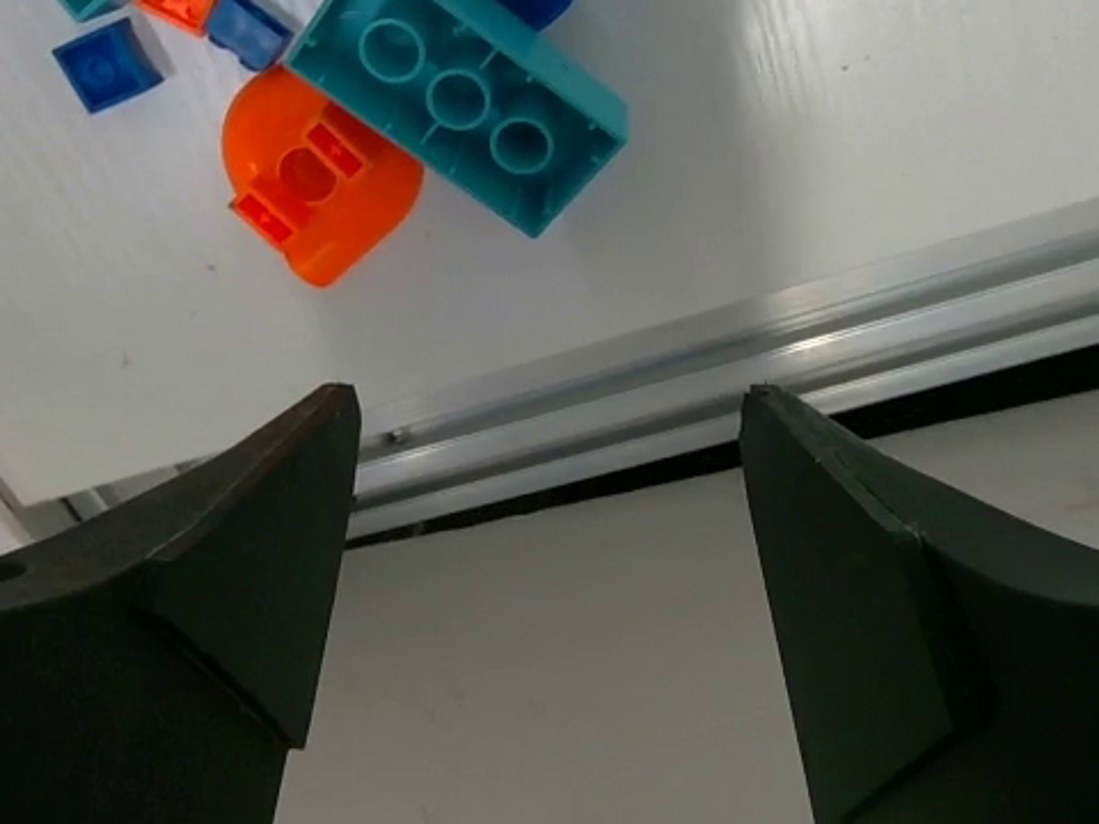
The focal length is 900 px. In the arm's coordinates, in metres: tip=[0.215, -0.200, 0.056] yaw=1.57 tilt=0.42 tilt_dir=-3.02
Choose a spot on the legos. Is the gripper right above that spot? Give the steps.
Legos: pixel (452, 101)
Where the gripper would land: (564, 237)
Offset right in the image: about -0.022 m
Offset up in the image: about 0.039 m
Image right, in the arm's axes = (cos(yaw), sin(yaw)) = (cos(1.57), sin(1.57)) = (0.001, 1.000)
Image up, in the arm's axes = (-sin(yaw), cos(yaw)) = (-1.000, 0.001)
Move = offset right * image right + offset up * image up = -0.022 * (0.001, 1.000) + 0.039 * (-1.000, 0.001) = (-0.039, -0.022) m
Goal = tip + move = (0.215, -0.200) + (-0.039, -0.022) = (0.176, -0.222) m
Length of the move = sqrt((-0.039)^2 + (-0.022)^2) = 0.045 m
Lined up (within 0.02 m)? 0.045 >= 0.02, so no
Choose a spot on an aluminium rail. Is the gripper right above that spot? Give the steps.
Aluminium rail: pixel (843, 333)
Where the gripper would land: (564, 237)
Offset right in the image: about 0.073 m
Offset up in the image: about -0.030 m
Image right, in the arm's axes = (cos(yaw), sin(yaw)) = (cos(1.57), sin(1.57)) = (0.001, 1.000)
Image up, in the arm's axes = (-sin(yaw), cos(yaw)) = (-1.000, 0.001)
Move = offset right * image right + offset up * image up = 0.073 * (0.001, 1.000) + (-0.030) * (-1.000, 0.001) = (0.030, 0.073) m
Goal = tip + move = (0.215, -0.200) + (0.030, 0.073) = (0.245, -0.127) m
Length of the move = sqrt(0.030^2 + 0.073^2) = 0.079 m
Lined up (within 0.02 m)? 0.079 >= 0.02, so no
